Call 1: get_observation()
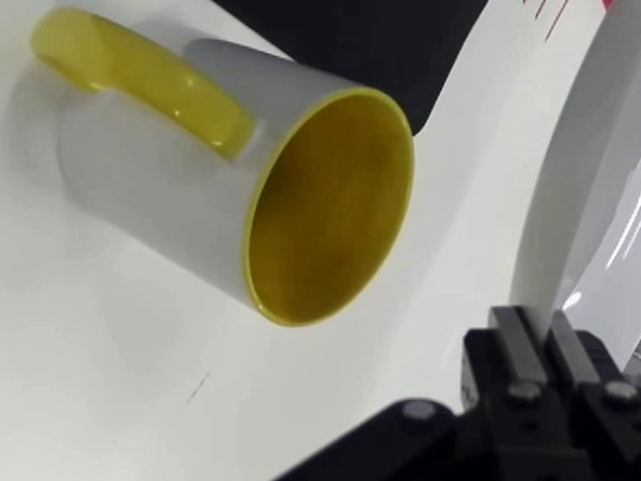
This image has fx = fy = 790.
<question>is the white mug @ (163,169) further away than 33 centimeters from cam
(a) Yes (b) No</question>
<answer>(b)</answer>
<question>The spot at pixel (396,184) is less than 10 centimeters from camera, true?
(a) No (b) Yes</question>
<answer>(a)</answer>
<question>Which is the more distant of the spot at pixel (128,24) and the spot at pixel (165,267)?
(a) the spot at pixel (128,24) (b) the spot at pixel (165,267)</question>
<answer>(b)</answer>
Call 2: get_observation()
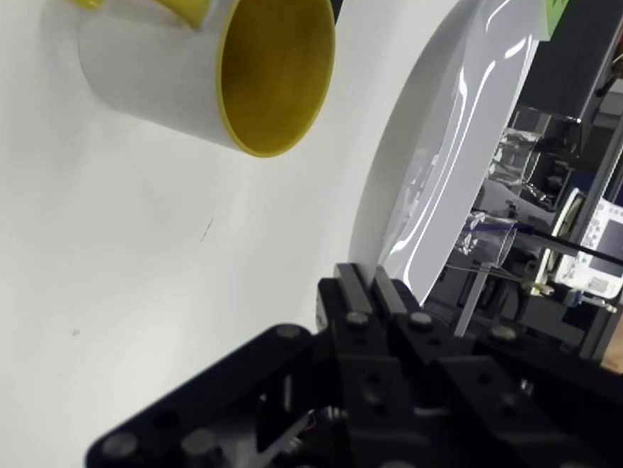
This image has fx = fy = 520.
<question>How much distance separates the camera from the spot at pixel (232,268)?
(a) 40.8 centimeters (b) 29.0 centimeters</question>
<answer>(a)</answer>
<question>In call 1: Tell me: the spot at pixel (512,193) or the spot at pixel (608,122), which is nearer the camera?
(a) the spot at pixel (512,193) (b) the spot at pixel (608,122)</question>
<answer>(b)</answer>
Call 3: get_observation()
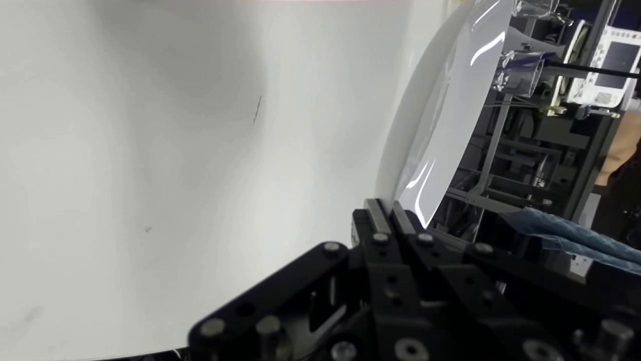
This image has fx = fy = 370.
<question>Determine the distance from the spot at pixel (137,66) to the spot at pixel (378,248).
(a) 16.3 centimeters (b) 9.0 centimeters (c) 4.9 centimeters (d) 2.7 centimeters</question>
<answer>(a)</answer>
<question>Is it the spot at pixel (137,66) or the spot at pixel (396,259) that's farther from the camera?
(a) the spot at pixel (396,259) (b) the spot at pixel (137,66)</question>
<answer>(b)</answer>
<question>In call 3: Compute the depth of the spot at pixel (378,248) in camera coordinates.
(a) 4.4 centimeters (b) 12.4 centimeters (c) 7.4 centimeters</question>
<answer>(b)</answer>
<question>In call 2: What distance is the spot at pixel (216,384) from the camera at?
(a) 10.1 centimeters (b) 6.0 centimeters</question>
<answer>(a)</answer>
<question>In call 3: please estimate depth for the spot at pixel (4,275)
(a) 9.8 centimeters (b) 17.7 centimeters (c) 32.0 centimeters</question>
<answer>(b)</answer>
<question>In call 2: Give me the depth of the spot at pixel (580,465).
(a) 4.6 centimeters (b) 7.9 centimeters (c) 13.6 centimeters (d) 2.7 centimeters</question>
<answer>(b)</answer>
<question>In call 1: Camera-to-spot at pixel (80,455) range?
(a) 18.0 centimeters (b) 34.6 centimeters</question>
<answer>(b)</answer>
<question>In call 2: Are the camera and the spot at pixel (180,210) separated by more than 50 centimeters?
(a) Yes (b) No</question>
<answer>(b)</answer>
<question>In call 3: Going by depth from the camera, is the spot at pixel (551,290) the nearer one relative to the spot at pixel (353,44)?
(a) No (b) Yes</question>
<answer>(b)</answer>
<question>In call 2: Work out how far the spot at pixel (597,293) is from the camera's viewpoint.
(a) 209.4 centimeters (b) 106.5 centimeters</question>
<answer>(a)</answer>
